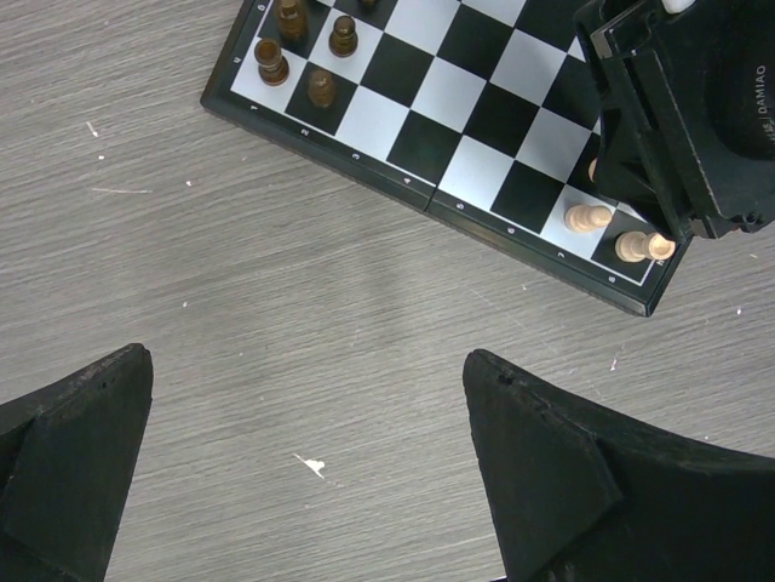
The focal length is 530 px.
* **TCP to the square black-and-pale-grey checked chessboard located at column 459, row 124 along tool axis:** 18 cm
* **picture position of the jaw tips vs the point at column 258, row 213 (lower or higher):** Lower
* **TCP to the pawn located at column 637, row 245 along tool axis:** 12 cm
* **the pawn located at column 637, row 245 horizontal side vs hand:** Right
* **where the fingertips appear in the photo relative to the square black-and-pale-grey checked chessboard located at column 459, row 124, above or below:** Below
